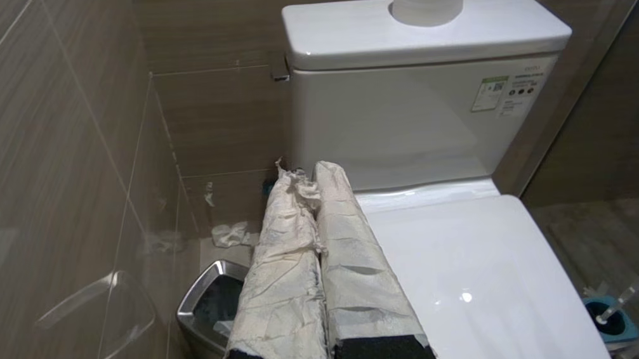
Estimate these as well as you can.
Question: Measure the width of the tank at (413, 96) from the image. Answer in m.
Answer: 0.411

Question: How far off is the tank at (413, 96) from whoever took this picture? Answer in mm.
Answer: 655

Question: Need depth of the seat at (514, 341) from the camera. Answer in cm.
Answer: 59.2

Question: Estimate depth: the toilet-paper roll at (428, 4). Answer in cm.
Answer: 62.4

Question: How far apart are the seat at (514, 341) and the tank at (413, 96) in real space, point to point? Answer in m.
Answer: 0.397

